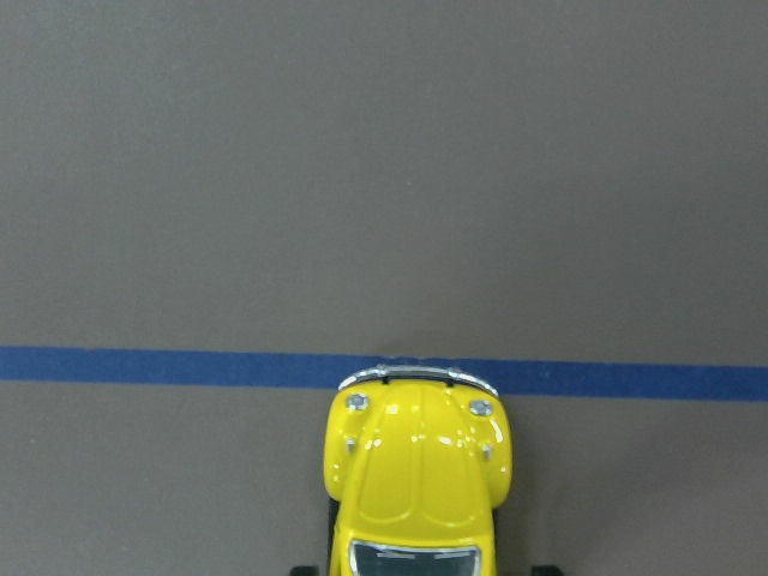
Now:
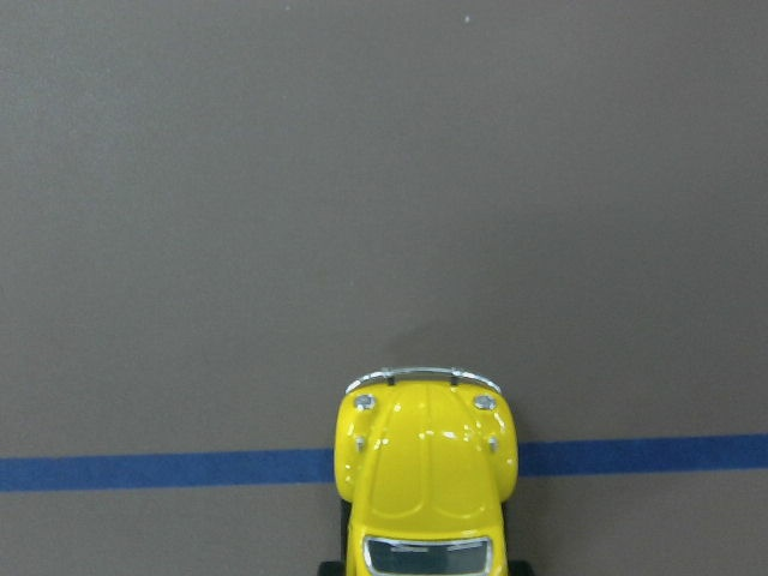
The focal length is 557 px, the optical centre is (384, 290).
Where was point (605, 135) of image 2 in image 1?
[699, 35]
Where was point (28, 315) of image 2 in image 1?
[58, 196]
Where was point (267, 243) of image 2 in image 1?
[319, 133]
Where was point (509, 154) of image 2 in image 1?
[591, 50]
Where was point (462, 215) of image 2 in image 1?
[534, 115]
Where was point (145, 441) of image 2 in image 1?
[183, 336]
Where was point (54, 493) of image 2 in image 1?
[87, 385]
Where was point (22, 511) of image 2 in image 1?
[53, 401]
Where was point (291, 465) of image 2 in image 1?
[335, 369]
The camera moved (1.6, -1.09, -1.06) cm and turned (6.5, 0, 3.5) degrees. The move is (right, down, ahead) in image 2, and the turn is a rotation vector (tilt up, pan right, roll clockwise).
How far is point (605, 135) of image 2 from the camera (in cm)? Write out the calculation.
Match in image 1: (699, 35)
Lens distortion: small
With the camera's turn undone = (699, 35) rotated by (-6.5, 0, -3.5) degrees = (671, 90)
Parallax in x = 671 - 605 = 66 px
Pixels from centre = 671 - 384 = 287 px
Depth = (focal length * move right - pixels from centre * move ahead) / parallax = (557 * 1.6 - 287 * (-1.06)) / 66 = (891.2 - (-304.22)) / 66 = 1195.42 / 66 = 18.1 cm
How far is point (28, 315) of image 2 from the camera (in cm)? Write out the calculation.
Match in image 1: (58, 196)
Lens distortion: small
With the camera's turn undone = (58, 196) rotated by (-6.5, 0, -3.5) degrees = (58, 280)
Parallax in y = 280 - 315 = -35 px
Pixels from centre = 280 - 290 = -10 px
Depth = (focal length * move down - pixels from centre * move ahead) / parallax = (557 * (-1.09) - (-10) * (-1.06)) / (-35) = (-607.13 - 10.6) / (-35) = -617.73 / (-35) = 17.6 cm
